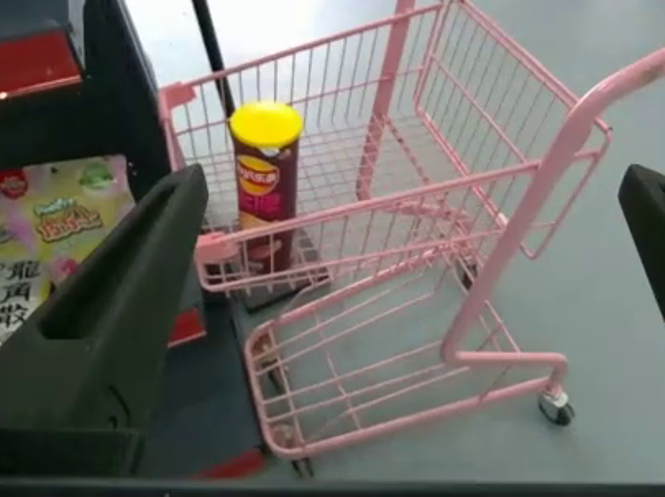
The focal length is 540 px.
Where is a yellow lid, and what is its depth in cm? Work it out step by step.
Location: (266, 120)
Endpoints: (230, 123), (302, 123)
Size in pixels = 302 − 230 = 72 px
Actual size ≈ 7.0 cm
Distance from the camera = focal length × actual size / size in pixels = 540 × 7.0 / 72 = 52.5 cm
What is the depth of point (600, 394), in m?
1.201
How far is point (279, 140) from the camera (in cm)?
51.0
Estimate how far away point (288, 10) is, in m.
2.422
